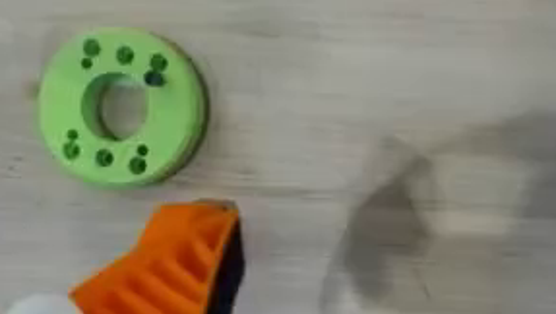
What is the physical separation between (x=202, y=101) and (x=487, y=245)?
0.179 metres

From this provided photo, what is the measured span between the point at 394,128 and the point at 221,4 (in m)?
0.121

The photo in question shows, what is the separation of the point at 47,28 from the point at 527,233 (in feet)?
0.984

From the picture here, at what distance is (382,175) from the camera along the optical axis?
1.300 feet

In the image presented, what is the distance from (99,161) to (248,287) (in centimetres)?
10.8

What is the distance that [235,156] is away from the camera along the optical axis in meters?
0.416

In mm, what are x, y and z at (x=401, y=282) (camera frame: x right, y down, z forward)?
(70, 71, 392)

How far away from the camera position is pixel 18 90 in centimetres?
44.6

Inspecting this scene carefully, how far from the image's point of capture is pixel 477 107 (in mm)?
386

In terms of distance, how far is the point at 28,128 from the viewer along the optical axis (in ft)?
1.457

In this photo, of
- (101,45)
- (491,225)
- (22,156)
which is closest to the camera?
(491,225)

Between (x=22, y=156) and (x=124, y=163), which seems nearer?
(x=124, y=163)

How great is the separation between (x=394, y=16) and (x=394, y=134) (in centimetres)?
6.6

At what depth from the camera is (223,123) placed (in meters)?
0.418

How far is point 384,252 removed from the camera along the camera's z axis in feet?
1.294

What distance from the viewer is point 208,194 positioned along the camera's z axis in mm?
419

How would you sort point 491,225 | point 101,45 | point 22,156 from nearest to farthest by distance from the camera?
1. point 491,225
2. point 101,45
3. point 22,156

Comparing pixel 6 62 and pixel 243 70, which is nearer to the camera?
pixel 243 70

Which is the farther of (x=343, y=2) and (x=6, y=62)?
(x=6, y=62)

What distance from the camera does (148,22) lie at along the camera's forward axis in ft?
1.411

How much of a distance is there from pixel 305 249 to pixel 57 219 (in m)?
0.146

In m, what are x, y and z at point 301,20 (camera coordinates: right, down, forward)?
(0.014, -0.077, 0.410)

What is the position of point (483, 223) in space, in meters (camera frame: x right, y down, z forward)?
(0.114, 0.037, 0.383)
